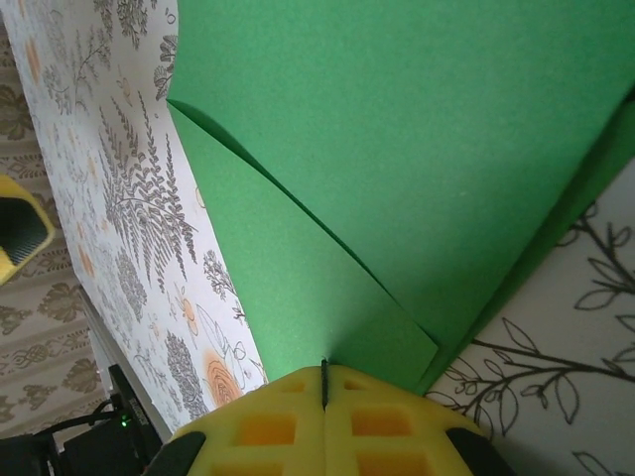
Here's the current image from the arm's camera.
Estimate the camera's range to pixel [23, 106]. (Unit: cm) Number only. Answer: 51.0
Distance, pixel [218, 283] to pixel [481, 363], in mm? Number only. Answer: 99
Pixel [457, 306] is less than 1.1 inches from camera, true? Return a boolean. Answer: false
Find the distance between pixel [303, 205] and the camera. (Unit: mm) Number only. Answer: 84
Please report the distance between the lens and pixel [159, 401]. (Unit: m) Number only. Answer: 0.296
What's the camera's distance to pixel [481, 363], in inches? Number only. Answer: 2.4
